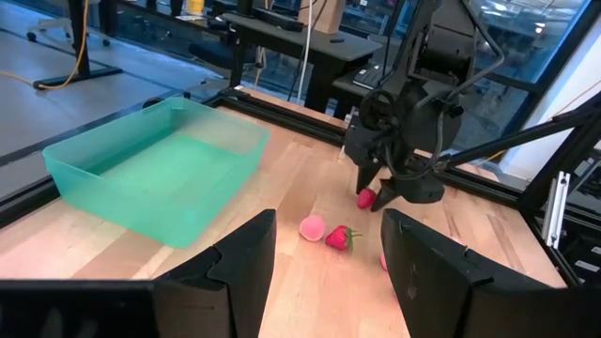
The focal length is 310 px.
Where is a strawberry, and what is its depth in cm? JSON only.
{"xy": [339, 239], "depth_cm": 40.4}
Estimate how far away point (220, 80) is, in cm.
329.5
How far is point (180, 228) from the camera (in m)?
0.321
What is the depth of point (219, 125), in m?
0.531
